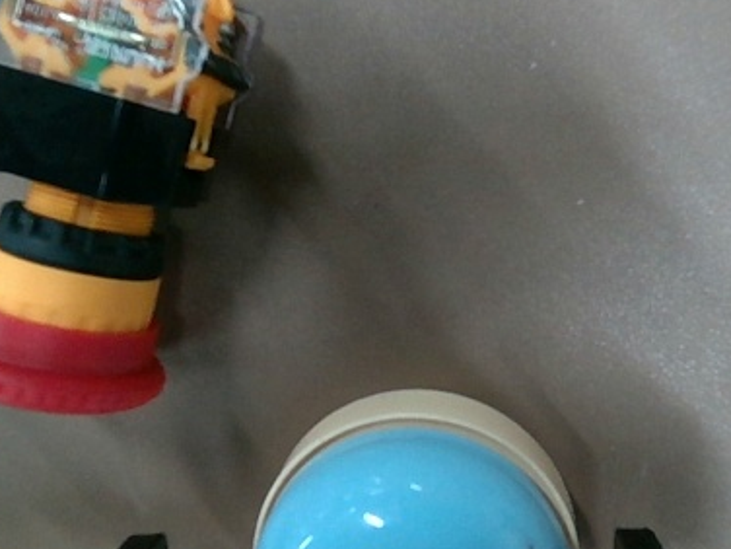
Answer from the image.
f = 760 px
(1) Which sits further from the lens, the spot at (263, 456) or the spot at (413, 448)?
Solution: spot at (263, 456)
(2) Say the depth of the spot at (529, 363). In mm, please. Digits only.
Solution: 146
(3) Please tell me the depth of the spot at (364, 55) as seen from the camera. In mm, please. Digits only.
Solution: 143
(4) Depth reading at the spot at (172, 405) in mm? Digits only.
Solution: 160
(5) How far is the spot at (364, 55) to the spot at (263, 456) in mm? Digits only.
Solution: 83
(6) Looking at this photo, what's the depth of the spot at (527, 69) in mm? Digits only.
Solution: 138
